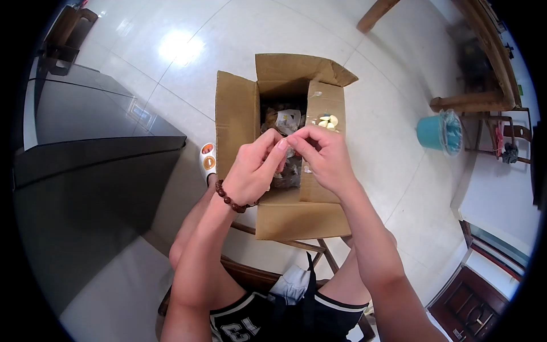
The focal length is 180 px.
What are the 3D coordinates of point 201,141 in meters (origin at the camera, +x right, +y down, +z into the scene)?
(-0.369, -0.126, 0.790)

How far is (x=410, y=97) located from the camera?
0.831 m

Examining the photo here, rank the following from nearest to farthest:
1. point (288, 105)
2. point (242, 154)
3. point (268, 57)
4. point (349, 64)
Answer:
point (242, 154) → point (268, 57) → point (288, 105) → point (349, 64)

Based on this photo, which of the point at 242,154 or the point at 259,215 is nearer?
the point at 242,154

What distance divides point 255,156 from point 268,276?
0.374m

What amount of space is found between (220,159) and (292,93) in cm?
34.3

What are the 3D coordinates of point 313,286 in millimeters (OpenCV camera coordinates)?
(110, 364, 436)

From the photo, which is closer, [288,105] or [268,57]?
[268,57]

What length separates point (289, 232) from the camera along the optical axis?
0.429m

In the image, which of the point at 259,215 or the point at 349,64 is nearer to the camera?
the point at 259,215

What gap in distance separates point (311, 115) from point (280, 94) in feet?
0.600

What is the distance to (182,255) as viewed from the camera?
0.797 ft

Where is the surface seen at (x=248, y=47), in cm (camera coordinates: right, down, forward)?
(-15.0, -61.4, 73.6)

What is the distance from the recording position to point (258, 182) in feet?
0.810

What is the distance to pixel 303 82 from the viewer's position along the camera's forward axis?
502 mm

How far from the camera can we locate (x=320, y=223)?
46.0 centimetres

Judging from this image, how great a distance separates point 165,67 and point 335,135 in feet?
3.183

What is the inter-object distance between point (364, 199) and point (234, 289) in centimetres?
36.4

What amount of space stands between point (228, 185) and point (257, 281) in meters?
0.341

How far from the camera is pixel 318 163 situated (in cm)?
25.6

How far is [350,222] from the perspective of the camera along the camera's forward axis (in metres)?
0.280

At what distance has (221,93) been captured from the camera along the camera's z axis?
0.377 m

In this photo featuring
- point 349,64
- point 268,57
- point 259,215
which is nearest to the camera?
point 268,57
